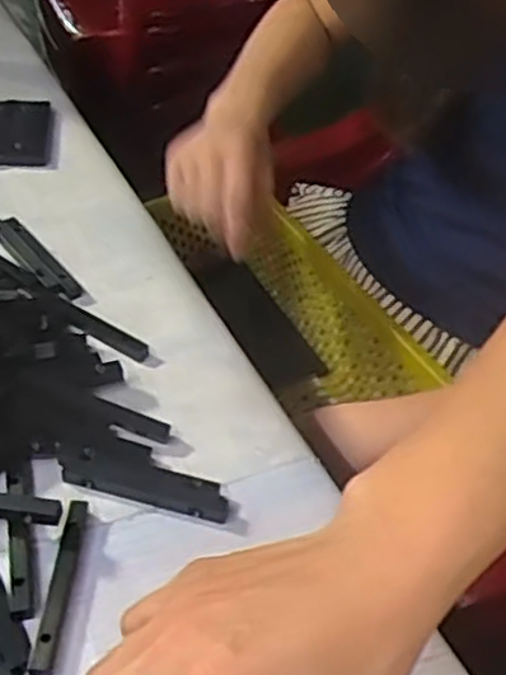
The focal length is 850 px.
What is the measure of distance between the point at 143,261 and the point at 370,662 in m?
0.293

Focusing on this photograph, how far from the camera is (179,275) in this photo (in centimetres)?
48.9

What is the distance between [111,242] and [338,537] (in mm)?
279

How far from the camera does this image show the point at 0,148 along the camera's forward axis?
1.805 feet

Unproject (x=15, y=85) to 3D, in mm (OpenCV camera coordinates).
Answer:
(-174, -185, 615)

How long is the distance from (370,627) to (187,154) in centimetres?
38.6

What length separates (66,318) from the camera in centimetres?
45.0

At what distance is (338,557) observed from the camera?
0.278 meters

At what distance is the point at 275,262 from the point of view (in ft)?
2.458

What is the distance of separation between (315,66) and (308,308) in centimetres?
22.2

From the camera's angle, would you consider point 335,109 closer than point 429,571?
No

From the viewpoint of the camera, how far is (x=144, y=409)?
0.417 meters

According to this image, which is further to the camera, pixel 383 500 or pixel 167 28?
pixel 167 28

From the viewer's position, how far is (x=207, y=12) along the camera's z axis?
3.461 feet

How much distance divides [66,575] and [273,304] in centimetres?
44.1

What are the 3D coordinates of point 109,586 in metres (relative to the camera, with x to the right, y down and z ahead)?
(-0.059, 0.103, 0.349)

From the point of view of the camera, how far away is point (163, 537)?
368 mm

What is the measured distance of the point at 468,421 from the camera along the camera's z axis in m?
0.274

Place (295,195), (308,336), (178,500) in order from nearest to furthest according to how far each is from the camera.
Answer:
(178,500), (308,336), (295,195)

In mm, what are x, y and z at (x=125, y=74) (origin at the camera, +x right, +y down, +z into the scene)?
(-163, -335, 1072)

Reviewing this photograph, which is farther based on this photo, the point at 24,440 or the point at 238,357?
the point at 238,357

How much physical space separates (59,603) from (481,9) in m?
0.426

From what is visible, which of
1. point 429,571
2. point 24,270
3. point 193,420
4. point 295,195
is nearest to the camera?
point 429,571
